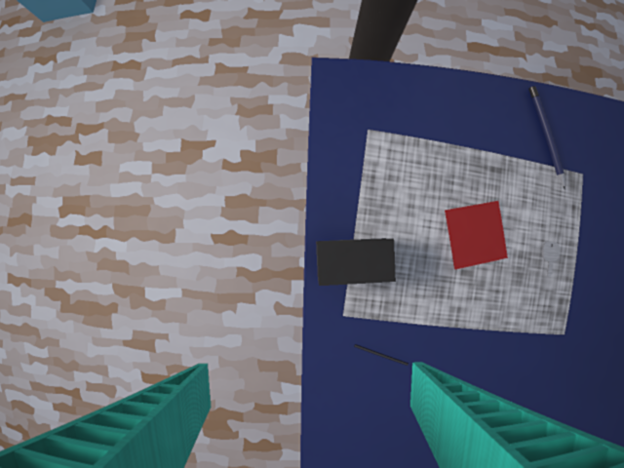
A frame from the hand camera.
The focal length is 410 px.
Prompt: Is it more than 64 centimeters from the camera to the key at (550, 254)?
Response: Nope.

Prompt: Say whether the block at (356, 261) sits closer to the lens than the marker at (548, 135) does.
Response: Yep.

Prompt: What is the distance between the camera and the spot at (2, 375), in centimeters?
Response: 135 centimeters.

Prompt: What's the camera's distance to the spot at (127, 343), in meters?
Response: 1.36 meters.

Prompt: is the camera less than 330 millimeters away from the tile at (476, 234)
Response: Nope.

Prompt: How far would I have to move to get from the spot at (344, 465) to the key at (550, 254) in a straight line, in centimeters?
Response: 38 centimeters.

